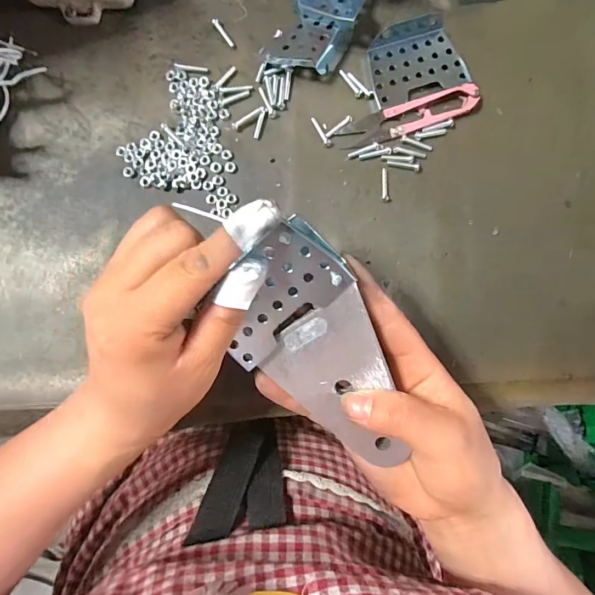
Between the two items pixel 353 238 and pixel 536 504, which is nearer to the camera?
pixel 353 238

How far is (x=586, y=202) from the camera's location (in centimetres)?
27.7

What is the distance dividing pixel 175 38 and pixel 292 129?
105mm

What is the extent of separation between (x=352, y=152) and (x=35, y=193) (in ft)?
0.71

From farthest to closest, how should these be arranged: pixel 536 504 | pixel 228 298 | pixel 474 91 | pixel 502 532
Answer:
pixel 536 504, pixel 474 91, pixel 502 532, pixel 228 298

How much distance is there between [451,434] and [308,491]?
142 mm

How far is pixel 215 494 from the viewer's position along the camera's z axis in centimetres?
26.8

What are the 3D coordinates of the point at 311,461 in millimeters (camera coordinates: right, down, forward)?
(11, 128, 311)

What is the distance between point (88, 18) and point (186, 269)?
0.786ft

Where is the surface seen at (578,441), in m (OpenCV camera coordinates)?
(0.579, 0.296, 0.808)

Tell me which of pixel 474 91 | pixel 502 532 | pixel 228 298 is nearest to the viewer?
pixel 228 298

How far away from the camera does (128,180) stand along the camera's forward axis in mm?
266

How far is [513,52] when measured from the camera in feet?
0.93

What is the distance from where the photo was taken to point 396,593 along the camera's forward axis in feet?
0.65

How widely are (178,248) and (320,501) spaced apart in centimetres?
21.8

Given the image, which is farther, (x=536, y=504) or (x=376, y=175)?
(x=536, y=504)

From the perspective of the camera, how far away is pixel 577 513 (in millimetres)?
773

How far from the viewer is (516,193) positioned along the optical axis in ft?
0.91

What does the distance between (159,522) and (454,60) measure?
0.39 meters

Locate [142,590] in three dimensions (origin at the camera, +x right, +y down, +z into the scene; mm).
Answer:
(-76, 143, 197)

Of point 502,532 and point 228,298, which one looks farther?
point 502,532

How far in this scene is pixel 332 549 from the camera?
246 millimetres

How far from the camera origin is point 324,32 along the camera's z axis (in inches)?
10.42
